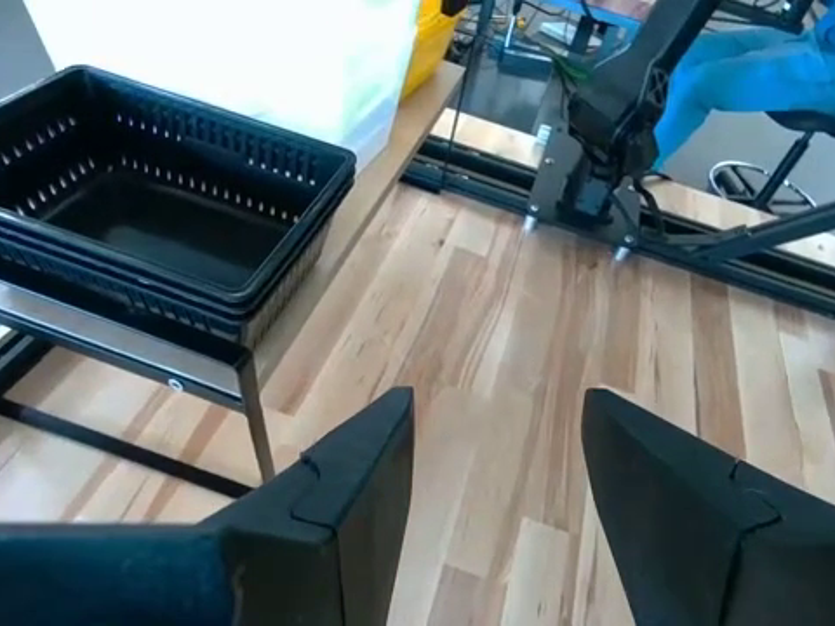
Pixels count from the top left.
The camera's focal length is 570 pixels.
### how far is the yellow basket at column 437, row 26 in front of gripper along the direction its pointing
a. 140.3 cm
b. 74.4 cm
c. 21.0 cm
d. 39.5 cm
d

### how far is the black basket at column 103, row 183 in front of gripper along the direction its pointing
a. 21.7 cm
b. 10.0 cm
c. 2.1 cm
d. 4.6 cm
a

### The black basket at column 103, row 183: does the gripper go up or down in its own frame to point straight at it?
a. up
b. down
a

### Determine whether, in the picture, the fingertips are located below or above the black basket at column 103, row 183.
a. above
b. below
b

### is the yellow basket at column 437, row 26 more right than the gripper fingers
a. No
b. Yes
a

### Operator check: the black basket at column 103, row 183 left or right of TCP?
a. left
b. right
a

